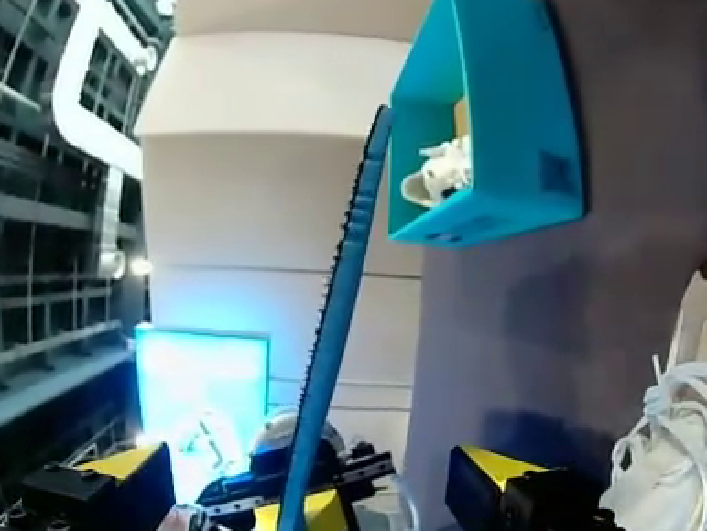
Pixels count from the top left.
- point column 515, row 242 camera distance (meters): 0.51
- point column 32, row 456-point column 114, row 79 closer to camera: point column 32, row 456
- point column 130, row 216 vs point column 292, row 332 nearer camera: point column 292, row 332
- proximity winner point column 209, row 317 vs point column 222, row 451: point column 222, row 451
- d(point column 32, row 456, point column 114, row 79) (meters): 6.39
